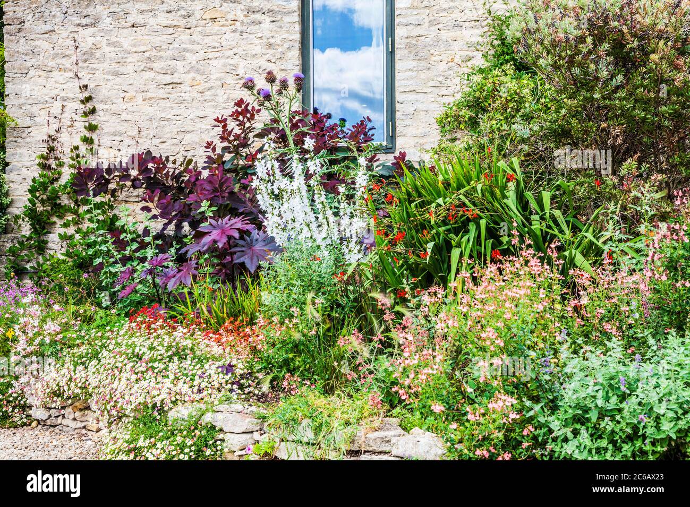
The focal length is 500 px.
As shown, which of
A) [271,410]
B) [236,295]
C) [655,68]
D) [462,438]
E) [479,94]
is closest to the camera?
[462,438]

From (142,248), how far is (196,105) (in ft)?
5.78

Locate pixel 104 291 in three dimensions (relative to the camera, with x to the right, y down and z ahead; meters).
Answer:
(-2.40, 0.38, 4.96)

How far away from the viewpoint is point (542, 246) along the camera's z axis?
9.99 feet

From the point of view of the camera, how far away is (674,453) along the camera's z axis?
199 cm

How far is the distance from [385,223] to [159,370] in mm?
1787

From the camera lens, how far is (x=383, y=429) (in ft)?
8.06

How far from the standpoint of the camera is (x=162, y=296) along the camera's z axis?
4.53m

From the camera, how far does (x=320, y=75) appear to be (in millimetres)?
5575

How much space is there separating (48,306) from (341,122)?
335 centimetres

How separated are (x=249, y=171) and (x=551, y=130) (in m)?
2.76

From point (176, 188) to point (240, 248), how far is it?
1.38m

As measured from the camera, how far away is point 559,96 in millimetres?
3687

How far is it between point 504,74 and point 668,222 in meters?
2.52

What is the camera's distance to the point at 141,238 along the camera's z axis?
4943 mm

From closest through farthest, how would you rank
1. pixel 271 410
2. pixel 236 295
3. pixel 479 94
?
pixel 271 410
pixel 236 295
pixel 479 94

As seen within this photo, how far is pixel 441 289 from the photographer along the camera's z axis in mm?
2800

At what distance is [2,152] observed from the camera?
594cm

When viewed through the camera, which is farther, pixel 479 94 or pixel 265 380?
pixel 479 94

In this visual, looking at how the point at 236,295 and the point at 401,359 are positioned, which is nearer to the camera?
the point at 401,359

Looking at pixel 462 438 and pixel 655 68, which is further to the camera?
pixel 655 68

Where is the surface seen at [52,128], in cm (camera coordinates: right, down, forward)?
(-332, -142, 565)

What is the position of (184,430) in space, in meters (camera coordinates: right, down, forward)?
(-0.87, 0.96, 2.69)
